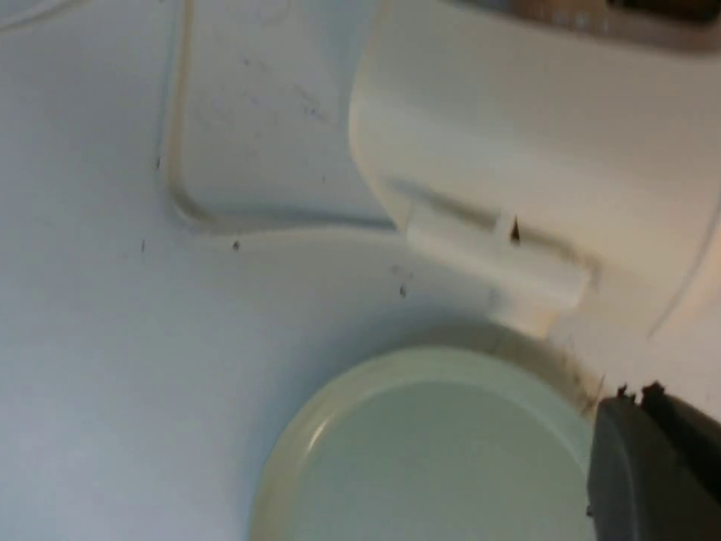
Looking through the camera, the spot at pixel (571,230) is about 19.6 centimeters away.
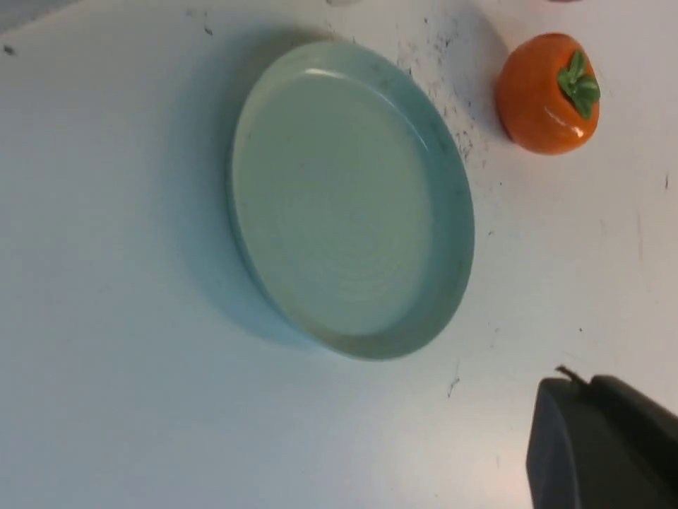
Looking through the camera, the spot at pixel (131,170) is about 29.8 centimeters away.
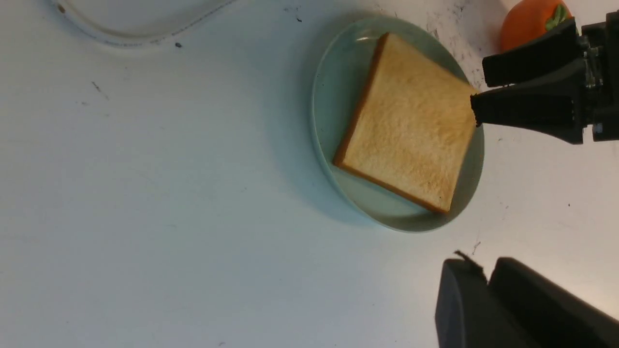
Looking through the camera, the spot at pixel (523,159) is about 48.7 centimeters away.
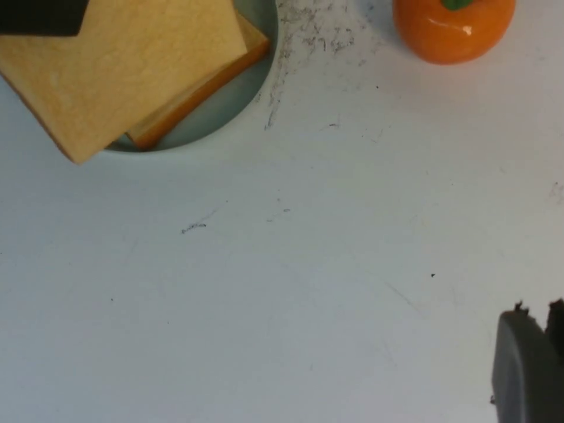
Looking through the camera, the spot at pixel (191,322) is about 35.2 centimeters away.
